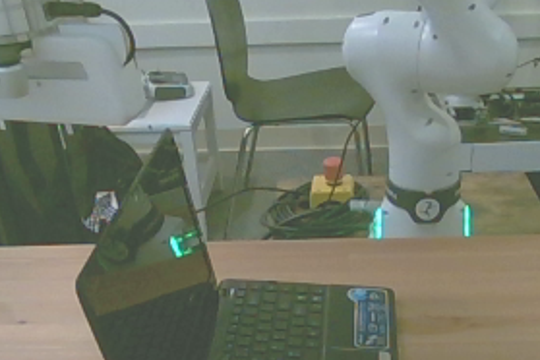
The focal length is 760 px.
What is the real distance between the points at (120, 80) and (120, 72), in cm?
0.6
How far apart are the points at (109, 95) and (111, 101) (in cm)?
0.5
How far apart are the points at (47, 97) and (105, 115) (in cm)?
5.3
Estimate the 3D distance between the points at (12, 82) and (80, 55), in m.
0.076
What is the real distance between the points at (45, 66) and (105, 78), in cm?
5.6
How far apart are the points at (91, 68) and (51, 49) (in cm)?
3.6
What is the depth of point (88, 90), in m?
0.615
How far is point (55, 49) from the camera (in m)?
0.603
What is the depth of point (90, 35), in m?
0.588
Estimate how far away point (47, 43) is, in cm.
60.2
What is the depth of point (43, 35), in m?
0.600
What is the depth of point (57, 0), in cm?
60.6
